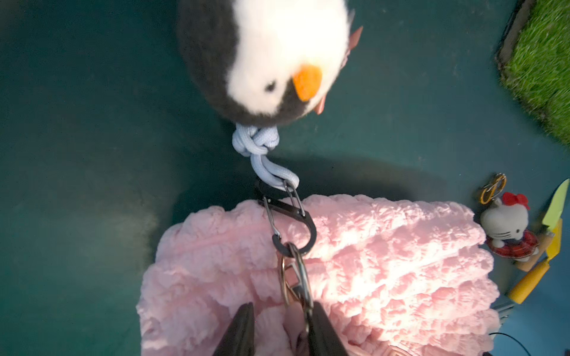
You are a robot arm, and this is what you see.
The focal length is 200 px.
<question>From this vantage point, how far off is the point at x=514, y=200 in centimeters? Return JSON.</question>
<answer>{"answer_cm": 28.4}</answer>
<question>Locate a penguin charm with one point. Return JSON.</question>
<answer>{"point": [262, 58]}</answer>
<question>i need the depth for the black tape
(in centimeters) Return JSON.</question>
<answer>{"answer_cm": null}</answer>
